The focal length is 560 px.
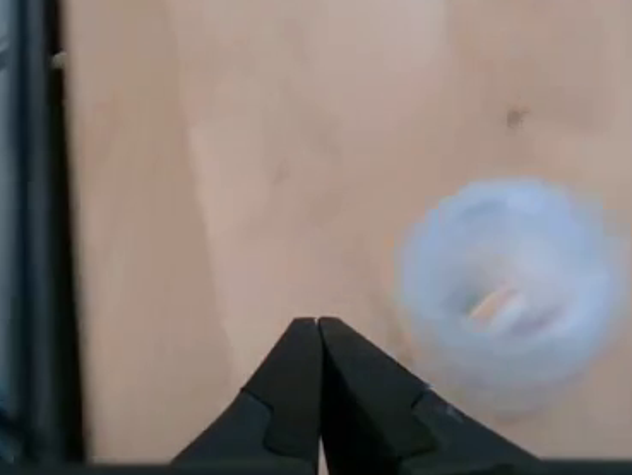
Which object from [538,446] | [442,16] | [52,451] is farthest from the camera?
[442,16]

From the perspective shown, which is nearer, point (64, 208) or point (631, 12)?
point (631, 12)

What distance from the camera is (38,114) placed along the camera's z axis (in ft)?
0.694

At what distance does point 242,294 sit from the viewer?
163 millimetres

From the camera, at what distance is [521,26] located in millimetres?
173

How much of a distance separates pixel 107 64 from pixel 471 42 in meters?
0.137

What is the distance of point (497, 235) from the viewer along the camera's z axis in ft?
0.486

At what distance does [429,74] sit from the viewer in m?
0.175

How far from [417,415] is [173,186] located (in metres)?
0.138

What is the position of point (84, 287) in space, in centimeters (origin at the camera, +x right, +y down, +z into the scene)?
(-7.8, 1.7, 18.0)

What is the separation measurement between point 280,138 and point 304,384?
0.119 meters

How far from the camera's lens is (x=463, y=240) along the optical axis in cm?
15.0

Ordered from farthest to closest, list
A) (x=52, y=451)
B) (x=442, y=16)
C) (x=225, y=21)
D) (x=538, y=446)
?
1. (x=225, y=21)
2. (x=442, y=16)
3. (x=52, y=451)
4. (x=538, y=446)

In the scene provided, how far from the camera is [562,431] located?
5.10 inches

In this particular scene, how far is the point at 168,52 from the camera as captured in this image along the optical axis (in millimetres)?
208

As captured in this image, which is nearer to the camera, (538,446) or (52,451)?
(538,446)

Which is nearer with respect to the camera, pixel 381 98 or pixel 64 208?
pixel 381 98

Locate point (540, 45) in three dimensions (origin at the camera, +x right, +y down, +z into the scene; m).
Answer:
(0.066, -0.057, 0.169)

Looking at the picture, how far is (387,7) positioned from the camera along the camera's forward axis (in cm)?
18.8

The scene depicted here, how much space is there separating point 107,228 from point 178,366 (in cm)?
5.8

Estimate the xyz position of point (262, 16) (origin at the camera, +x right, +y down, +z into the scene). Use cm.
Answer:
(-2.0, -8.1, 20.2)

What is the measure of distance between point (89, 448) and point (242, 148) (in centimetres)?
10.5

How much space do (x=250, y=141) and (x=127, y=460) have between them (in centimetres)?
10.6
